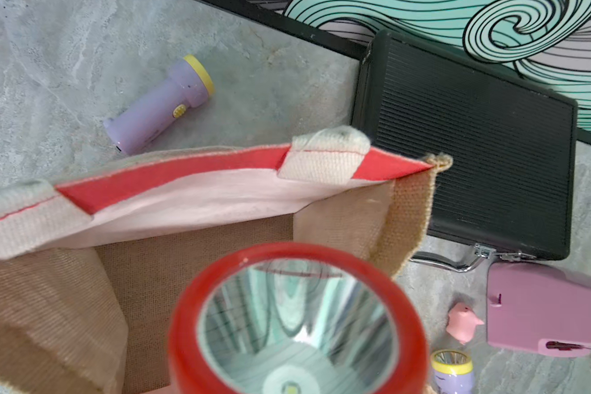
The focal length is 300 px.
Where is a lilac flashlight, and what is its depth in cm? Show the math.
Position in the image: (185, 90)
Endpoints: (113, 142), (205, 70)
Size in the image = √((205 - 113)² + (142 - 70)²) = 117 px
True size ≈ 12.1 cm
Depth = focal length × true size / size in the image = 300 × 12.1 / 117 = 31.0 cm
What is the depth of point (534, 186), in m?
0.38
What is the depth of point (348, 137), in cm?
12.3
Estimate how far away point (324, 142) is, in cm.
12.2
